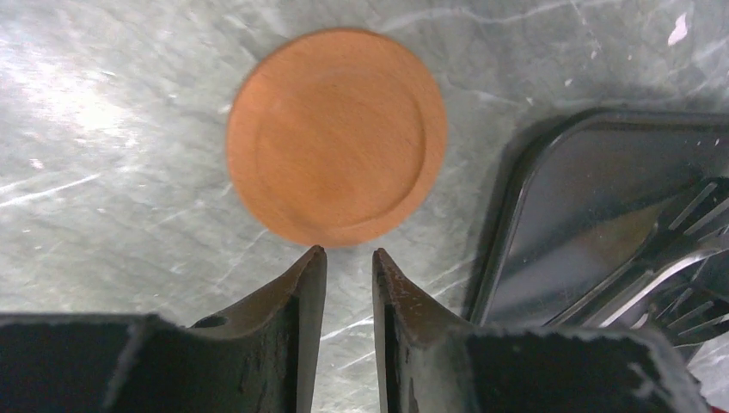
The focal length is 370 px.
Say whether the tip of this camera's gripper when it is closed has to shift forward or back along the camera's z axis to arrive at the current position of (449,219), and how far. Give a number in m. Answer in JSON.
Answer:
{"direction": "forward", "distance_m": 0.041}

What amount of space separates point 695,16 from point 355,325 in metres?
0.228

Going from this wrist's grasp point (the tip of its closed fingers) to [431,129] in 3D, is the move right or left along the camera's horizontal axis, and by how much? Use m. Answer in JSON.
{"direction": "right", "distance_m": 0.035}

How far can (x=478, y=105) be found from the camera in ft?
0.537

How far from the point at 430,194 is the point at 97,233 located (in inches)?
5.54

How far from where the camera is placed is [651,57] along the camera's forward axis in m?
0.179

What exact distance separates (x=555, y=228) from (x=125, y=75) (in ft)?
0.724

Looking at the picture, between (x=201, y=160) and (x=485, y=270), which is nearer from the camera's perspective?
(x=201, y=160)

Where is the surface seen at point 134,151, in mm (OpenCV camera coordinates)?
(-82, -21, 131)

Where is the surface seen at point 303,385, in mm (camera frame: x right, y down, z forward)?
(-16, 47, 99)

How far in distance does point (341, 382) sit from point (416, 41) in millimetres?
194

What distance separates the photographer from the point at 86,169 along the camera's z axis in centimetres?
12.9

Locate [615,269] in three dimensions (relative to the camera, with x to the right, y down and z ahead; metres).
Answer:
(0.159, 0.038, 0.231)

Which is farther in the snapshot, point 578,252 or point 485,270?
point 578,252

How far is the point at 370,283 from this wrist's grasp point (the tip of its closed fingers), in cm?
5.2

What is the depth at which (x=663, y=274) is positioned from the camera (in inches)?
8.23

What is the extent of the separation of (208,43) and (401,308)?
10.5 cm

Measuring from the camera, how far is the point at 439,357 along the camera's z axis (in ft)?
0.131

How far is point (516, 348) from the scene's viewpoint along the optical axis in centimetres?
3.3

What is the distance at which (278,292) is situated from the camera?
0.095m

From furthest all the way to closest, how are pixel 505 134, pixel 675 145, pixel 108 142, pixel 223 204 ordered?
pixel 675 145
pixel 505 134
pixel 223 204
pixel 108 142

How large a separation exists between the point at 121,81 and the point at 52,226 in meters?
0.062

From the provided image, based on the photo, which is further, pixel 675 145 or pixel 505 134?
pixel 675 145

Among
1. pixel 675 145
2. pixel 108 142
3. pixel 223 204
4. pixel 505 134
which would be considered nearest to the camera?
pixel 108 142

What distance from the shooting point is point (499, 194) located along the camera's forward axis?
192mm

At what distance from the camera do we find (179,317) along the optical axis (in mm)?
170

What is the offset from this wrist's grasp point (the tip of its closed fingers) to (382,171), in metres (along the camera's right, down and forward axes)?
(0.014, -0.033, 0.010)
